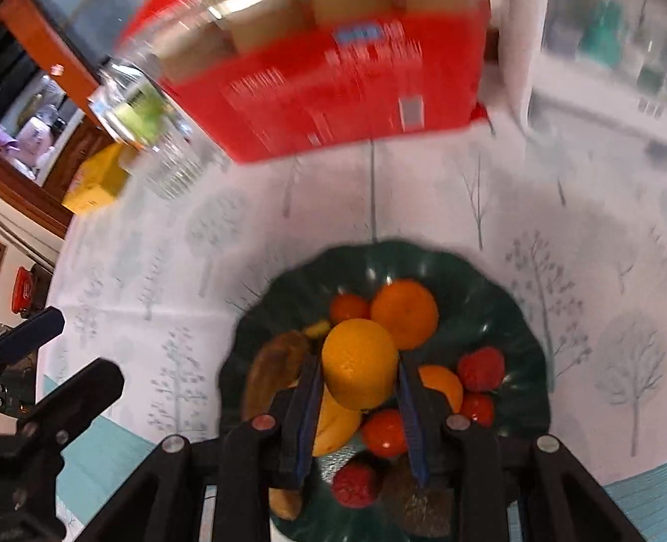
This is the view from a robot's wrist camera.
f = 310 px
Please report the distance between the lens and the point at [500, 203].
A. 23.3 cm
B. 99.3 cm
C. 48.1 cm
A
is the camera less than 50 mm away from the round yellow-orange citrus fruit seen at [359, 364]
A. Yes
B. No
B
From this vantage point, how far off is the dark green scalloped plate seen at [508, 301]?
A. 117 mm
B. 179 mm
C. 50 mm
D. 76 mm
B
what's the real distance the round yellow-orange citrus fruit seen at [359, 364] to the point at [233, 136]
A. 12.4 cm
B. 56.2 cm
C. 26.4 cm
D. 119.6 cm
C
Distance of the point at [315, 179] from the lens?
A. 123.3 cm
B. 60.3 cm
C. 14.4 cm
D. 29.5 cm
D
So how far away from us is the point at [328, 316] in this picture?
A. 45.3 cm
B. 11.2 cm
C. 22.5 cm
C
